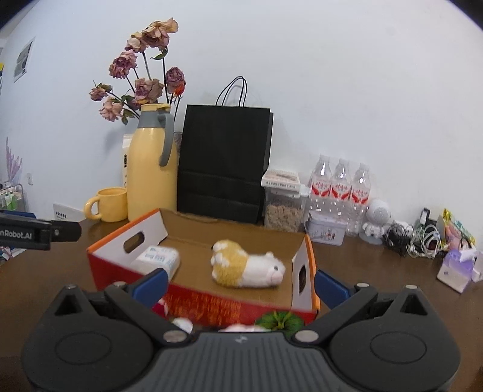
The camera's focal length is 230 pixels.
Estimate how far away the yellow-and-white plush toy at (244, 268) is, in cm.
37.0
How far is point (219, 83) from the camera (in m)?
0.644
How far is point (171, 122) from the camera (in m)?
0.462
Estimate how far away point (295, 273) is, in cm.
39.7
